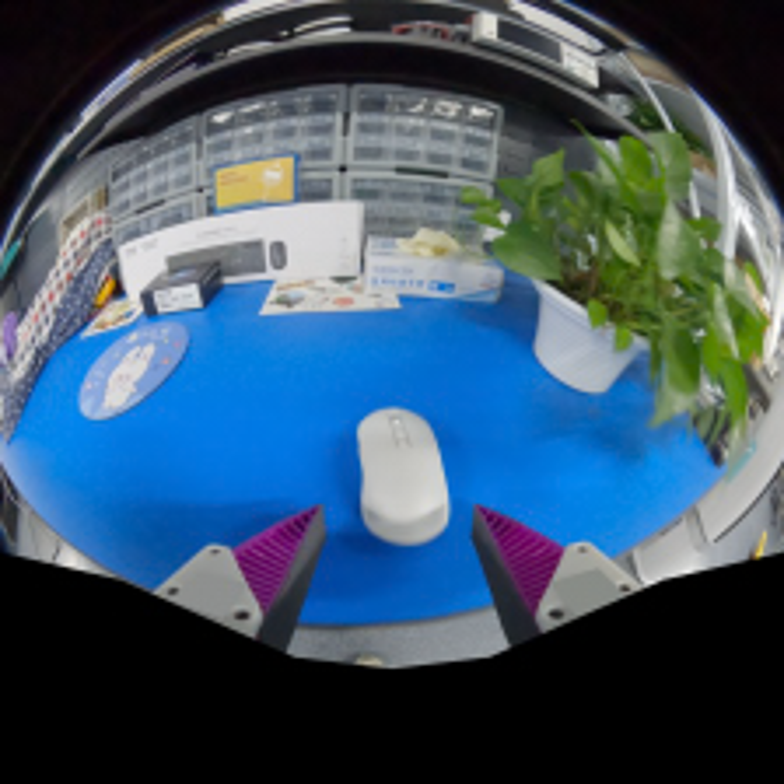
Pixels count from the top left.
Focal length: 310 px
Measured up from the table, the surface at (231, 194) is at 6.9 inches.
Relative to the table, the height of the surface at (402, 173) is 7.6 inches.
